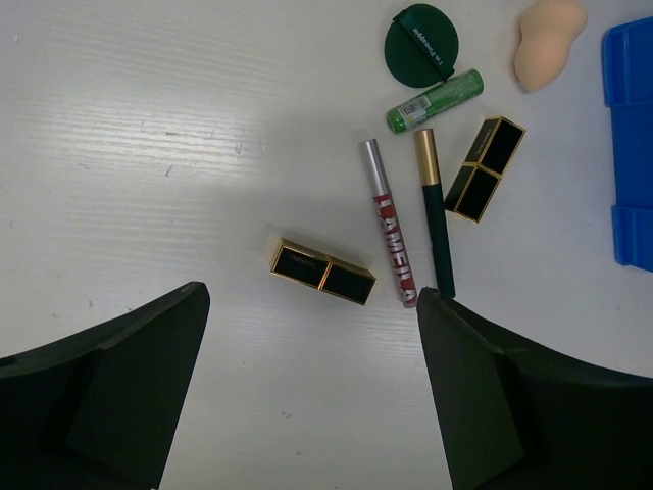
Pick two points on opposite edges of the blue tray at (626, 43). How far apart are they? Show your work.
Real size ≈ 18.1 cm
Opposite edges: (628, 23), (628, 264)
Size in the image = 264 - 23 = 241 px
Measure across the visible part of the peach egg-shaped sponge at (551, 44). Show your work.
Real size ≈ 3.5 cm
Opposite edges: (521, 30), (569, 53)
Size in the image = √((569 - 521)² + (53 - 30)²) = 53 px
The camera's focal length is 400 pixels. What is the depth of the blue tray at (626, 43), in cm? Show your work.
Depth = focal length × real size / size in the image = 400 × 18.1 / 241 = 30.0 cm
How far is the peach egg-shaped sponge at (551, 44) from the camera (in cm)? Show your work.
Depth = focal length × real size / size in the image = 400 × 3.5 / 53 = 26.4 cm
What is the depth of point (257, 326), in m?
0.307
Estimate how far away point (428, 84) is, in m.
0.277
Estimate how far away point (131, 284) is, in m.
0.286
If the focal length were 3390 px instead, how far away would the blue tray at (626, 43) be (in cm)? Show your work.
Depth = focal length × real size / size in the image = 3390 × 18.1 / 241 = 254.6 cm
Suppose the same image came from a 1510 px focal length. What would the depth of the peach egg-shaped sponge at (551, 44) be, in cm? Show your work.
Depth = focal length × real size / size in the image = 1510 × 3.5 / 53 = 99.7 cm
